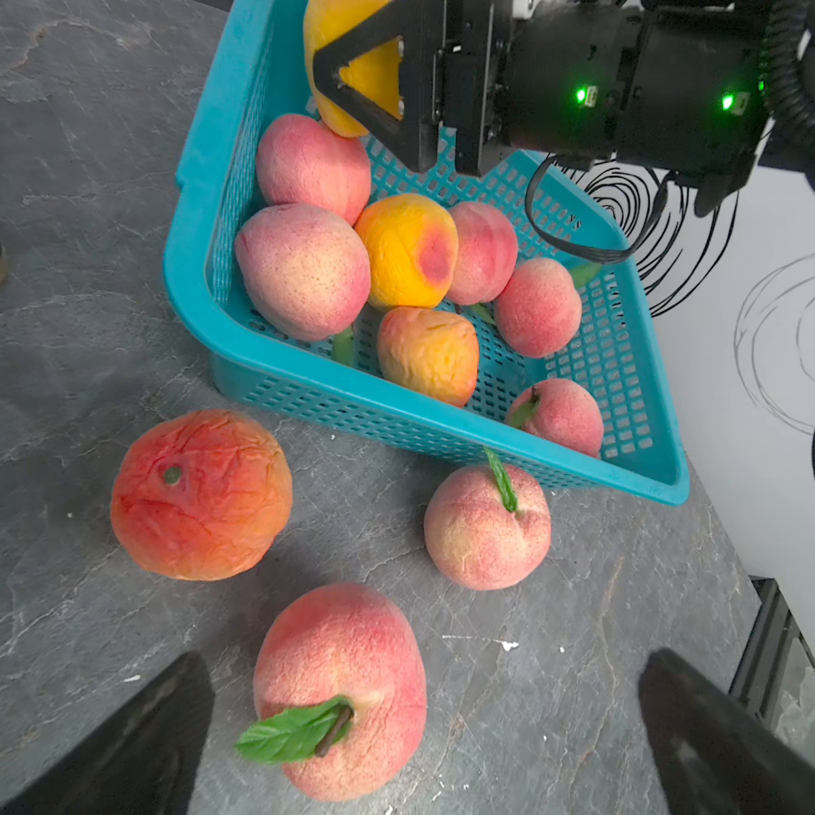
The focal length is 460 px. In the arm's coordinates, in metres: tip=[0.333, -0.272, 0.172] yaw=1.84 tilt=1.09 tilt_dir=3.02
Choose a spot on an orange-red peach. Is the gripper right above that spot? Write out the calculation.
Orange-red peach: at (200, 494)
Where the gripper would land: (215, 672)
Gap right in the picture: about -0.034 m
Gap up in the picture: about 0.056 m
Picture right, in the arm's axes = (cos(yaw), sin(yaw)) = (cos(1.84), sin(1.84)) = (-0.266, 0.964)
Picture up, in the arm's axes = (-sin(yaw), cos(yaw)) = (-0.964, -0.266)
Move = gap right * picture right + gap up * picture up = -0.034 * (-0.266, 0.964) + 0.056 * (-0.964, -0.266) = (-0.045, -0.048) m
Goal = tip + move = (0.333, -0.272) + (-0.045, -0.048) = (0.288, -0.320) m
Distance to move = sqrt((-0.045)^2 + (-0.048)^2) = 0.066 m
Lined up (within 0.02 m)? 0.066 >= 0.02, so no
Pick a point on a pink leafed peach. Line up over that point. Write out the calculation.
Pink leafed peach: at (341, 691)
Where the gripper would land: (215, 672)
Gap right in the picture: about 0.033 m
Gap up in the picture: about -0.007 m
Picture right, in the arm's axes = (cos(yaw), sin(yaw)) = (cos(1.84), sin(1.84)) = (-0.266, 0.964)
Picture up, in the arm's axes = (-sin(yaw), cos(yaw)) = (-0.964, -0.266)
Move = gap right * picture right + gap up * picture up = 0.033 * (-0.266, 0.964) + (-0.007) * (-0.964, -0.266) = (-0.002, 0.034) m
Goal = tip + move = (0.333, -0.272) + (-0.002, 0.034) = (0.331, -0.238) m
Distance to move = sqrt((-0.002)^2 + 0.034^2) = 0.034 m
Lined up before moving (within 0.02 m)? 0.034 >= 0.02, so no
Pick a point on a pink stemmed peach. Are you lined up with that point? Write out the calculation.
Pink stemmed peach: at (485, 525)
Where the gripper would land: (215, 672)
Gap right in the picture: about 0.114 m
Gap up in the picture: about 0.068 m
Picture right, in the arm's axes = (cos(yaw), sin(yaw)) = (cos(1.84), sin(1.84)) = (-0.266, 0.964)
Picture up, in the arm's axes = (-sin(yaw), cos(yaw)) = (-0.964, -0.266)
Move = gap right * picture right + gap up * picture up = 0.114 * (-0.266, 0.964) + 0.068 * (-0.964, -0.266) = (-0.096, 0.092) m
Goal = tip + move = (0.333, -0.272) + (-0.096, 0.092) = (0.237, -0.180) m
Distance to move = sqrt((-0.096)^2 + 0.092^2) = 0.133 m
Lined up (within 0.02 m)? 0.133 >= 0.02, so no
